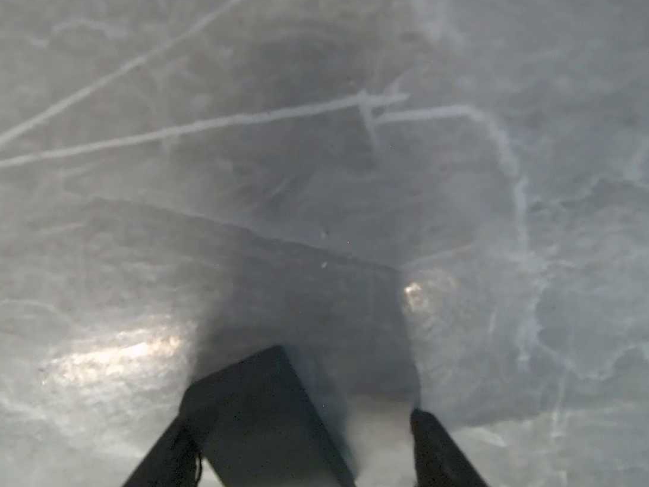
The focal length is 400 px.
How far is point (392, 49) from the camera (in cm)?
7.7
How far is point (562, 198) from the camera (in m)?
0.086
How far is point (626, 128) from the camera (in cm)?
8.2
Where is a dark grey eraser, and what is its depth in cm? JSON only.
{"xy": [253, 423], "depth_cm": 8.7}
